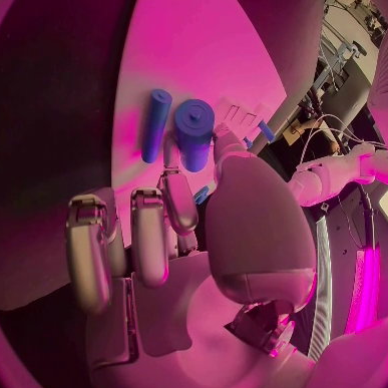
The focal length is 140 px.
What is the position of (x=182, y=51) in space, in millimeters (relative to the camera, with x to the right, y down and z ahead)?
(-9, -75, 69)

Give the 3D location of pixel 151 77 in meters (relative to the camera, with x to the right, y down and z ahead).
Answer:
(-0.028, -0.060, 0.072)

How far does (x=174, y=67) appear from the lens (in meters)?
0.075

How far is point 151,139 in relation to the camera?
94 millimetres

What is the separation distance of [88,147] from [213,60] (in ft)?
0.368

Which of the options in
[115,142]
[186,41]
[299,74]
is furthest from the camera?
[299,74]

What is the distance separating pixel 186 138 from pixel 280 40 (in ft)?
0.544

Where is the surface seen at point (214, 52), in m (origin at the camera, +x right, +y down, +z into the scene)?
(0.016, -0.089, 0.082)

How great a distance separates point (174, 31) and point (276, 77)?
212 millimetres

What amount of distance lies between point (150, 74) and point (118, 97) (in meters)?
0.023

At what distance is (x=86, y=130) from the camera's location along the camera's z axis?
0.232 ft

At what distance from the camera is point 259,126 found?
26.3cm

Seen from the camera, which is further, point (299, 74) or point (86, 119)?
point (299, 74)

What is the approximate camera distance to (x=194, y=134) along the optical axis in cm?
10.8

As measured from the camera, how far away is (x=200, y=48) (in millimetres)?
73

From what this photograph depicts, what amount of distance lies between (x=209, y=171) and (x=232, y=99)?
161 millimetres

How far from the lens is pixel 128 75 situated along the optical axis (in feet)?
0.203

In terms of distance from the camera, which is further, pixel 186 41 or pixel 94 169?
pixel 94 169

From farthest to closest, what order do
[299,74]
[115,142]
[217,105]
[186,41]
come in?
[299,74]
[217,105]
[115,142]
[186,41]

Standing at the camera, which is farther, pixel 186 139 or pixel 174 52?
pixel 186 139

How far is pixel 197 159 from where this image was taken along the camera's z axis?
0.135m

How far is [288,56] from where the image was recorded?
0.462 feet

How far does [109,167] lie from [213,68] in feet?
0.385
